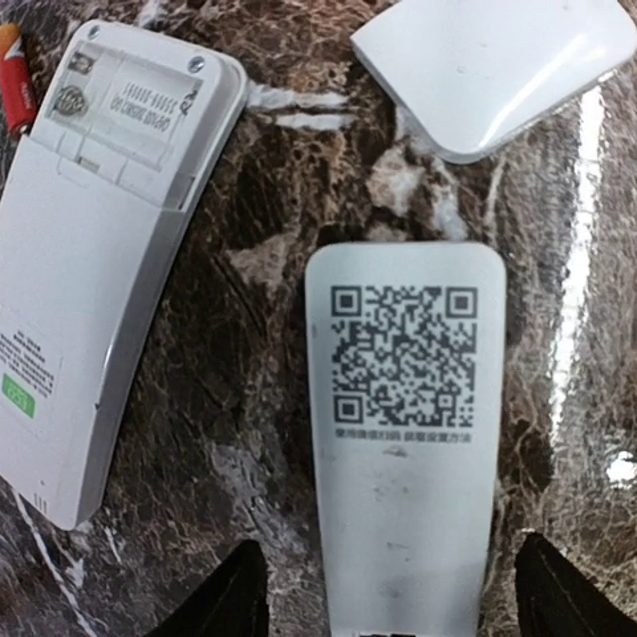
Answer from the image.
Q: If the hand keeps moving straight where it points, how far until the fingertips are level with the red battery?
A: About 4.5cm.
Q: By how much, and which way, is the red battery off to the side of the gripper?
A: 10.8cm left.
